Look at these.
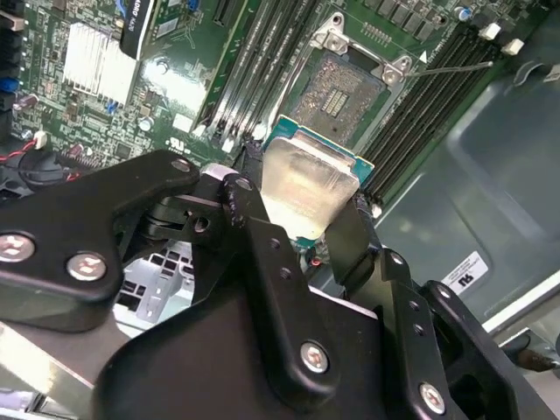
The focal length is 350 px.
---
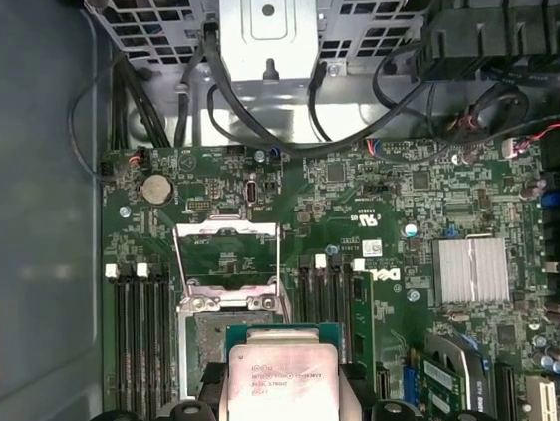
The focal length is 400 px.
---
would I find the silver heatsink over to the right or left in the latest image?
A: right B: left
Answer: A
